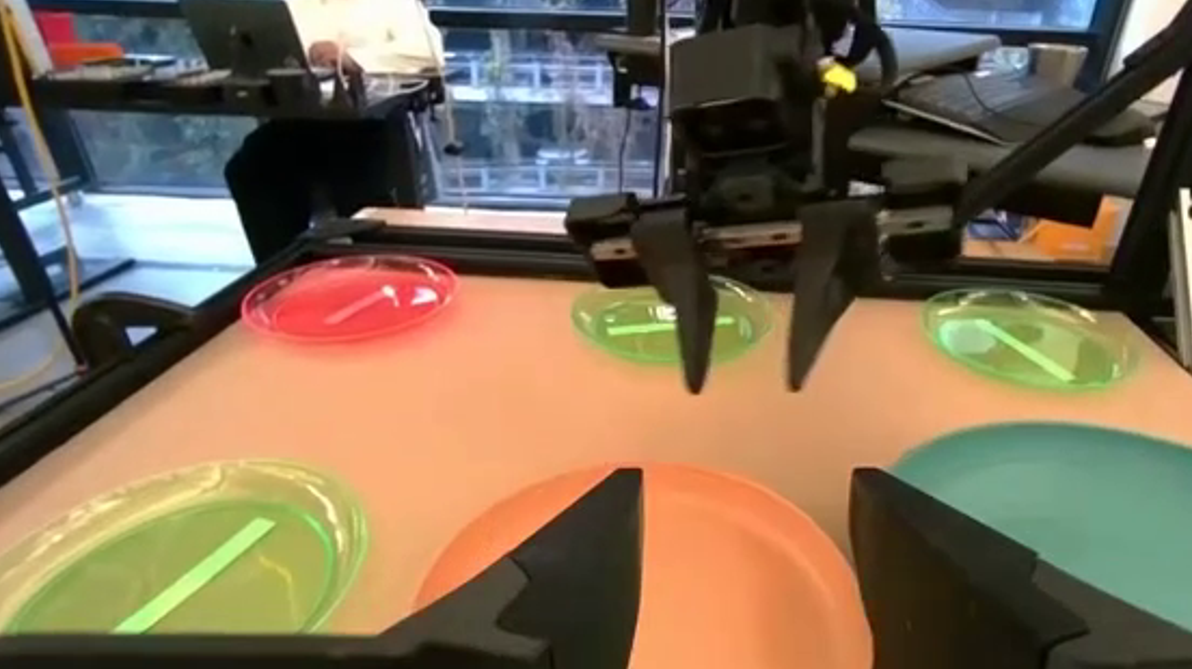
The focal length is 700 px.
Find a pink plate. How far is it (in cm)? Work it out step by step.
Pixel: (350, 298)
Endpoints: (242, 307), (455, 291)
Apparent size = sqrt((455 - 242)^2 + (307 - 291)^2) = 214 px
Actual size: about 16.1 cm
Distance = focal length * actual size / apparent size = 700 * 16.1 / 214 = 52.7 cm
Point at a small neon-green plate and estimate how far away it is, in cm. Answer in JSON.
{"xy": [1026, 337], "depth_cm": 53.8}
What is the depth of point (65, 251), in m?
2.621
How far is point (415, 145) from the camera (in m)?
2.112
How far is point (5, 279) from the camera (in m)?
2.577
